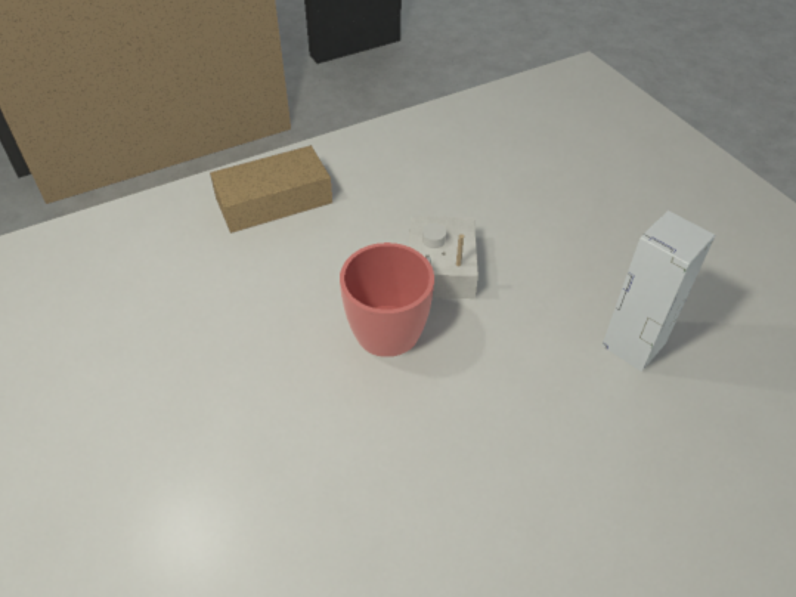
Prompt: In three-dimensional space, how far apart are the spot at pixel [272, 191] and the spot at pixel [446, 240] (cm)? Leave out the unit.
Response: 22.1

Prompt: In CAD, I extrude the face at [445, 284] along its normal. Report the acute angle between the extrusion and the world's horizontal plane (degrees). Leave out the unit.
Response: 0

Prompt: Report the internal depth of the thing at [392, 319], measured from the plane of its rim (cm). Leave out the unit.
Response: 8.4

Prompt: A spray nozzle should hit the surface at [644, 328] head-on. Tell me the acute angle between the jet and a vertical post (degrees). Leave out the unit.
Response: 90

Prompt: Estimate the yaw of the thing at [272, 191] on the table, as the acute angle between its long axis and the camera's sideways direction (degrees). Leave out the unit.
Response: 24

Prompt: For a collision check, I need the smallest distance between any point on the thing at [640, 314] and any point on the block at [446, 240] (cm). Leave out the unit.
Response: 14.5

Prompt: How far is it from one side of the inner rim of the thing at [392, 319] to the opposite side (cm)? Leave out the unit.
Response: 8.5

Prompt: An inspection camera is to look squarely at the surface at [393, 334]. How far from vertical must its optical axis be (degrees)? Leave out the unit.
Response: 84

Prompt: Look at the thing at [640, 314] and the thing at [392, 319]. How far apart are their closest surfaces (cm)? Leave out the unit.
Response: 18.2

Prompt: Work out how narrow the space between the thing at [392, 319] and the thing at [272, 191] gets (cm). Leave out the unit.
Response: 16.9

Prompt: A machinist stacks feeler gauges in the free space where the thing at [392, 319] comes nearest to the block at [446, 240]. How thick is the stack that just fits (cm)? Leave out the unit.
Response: 0.9

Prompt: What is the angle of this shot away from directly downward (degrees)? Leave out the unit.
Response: 40

